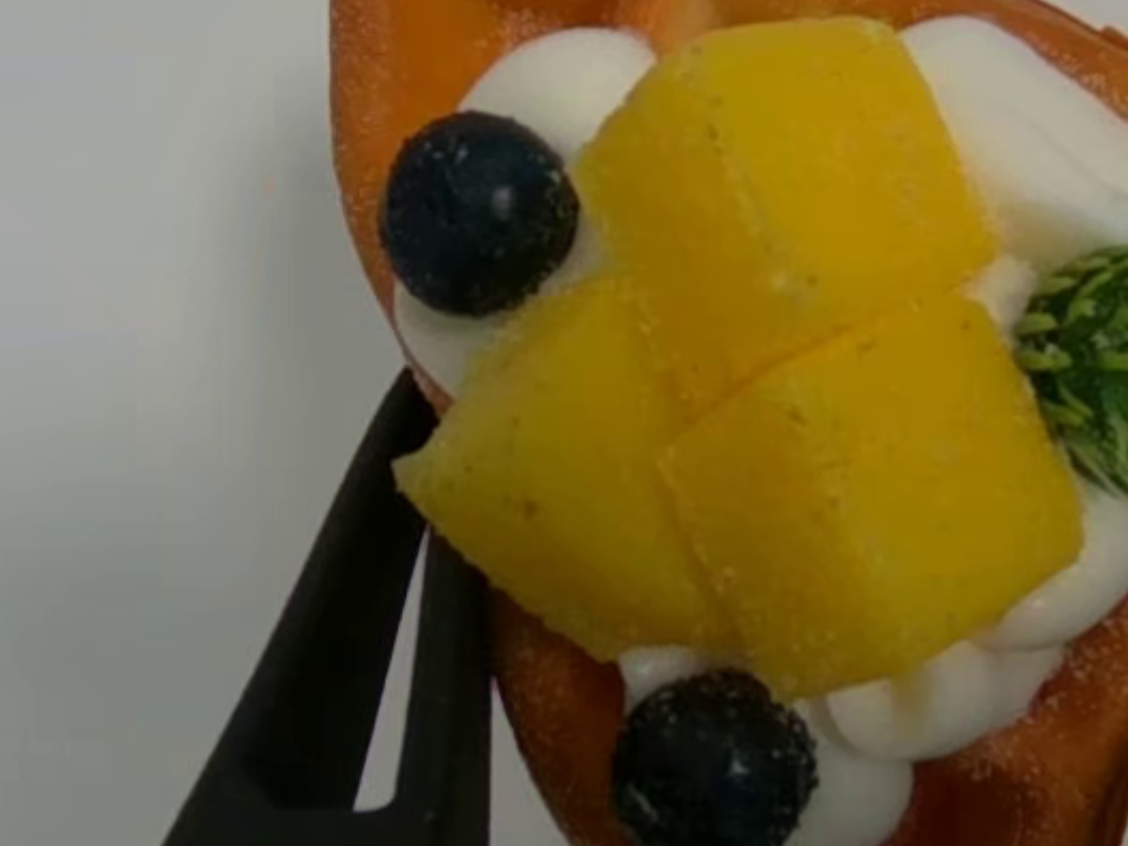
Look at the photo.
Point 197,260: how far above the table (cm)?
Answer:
0.0
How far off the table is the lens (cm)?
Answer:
17.5
